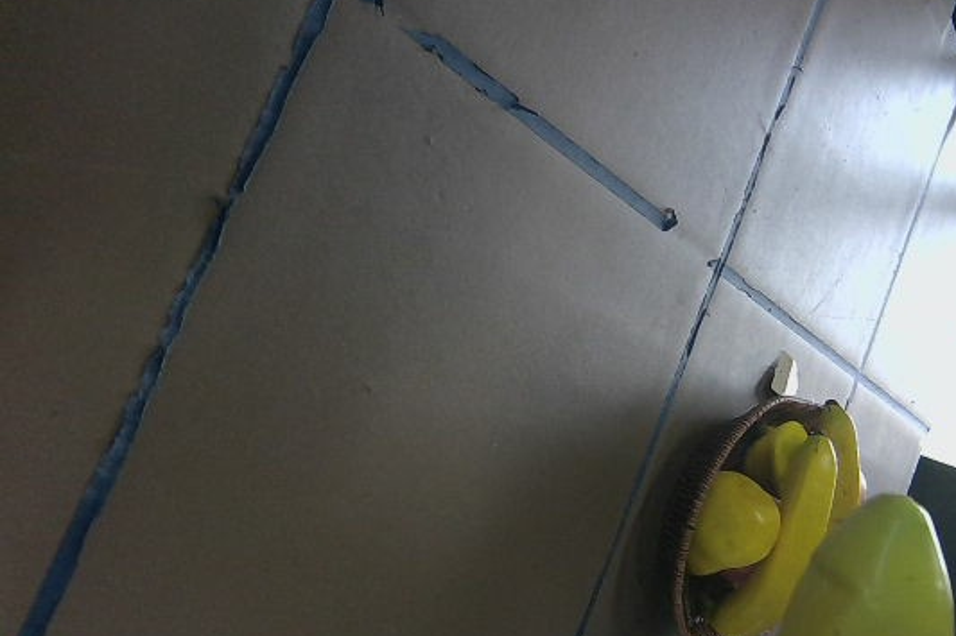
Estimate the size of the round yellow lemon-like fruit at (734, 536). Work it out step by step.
Physical size: about 6.8 cm
Edge pixels: (724, 568), (752, 483)
Apparent size = sqrt((752 - 724)^2 + (568 - 483)^2) = 89 px
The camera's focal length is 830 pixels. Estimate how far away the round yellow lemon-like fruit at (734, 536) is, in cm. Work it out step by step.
Distance = focal length * physical size / apparent size = 830 * 6.8 / 89 = 63.4 cm
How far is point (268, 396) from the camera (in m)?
0.368
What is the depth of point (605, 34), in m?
0.483
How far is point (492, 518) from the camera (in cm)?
50.8
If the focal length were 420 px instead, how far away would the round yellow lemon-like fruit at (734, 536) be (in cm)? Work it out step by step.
Distance = focal length * physical size / apparent size = 420 * 6.8 / 89 = 32.1 cm
